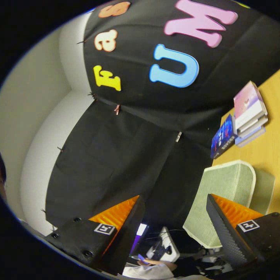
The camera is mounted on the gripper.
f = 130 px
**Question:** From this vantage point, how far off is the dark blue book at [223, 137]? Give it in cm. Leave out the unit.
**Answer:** 59.4

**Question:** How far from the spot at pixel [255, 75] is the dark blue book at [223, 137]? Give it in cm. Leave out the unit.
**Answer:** 47.7

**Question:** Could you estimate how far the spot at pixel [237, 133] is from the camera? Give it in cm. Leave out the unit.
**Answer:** 45.9

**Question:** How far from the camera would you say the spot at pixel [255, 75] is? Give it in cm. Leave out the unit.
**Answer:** 38.6

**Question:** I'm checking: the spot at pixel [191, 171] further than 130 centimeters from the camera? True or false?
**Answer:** false

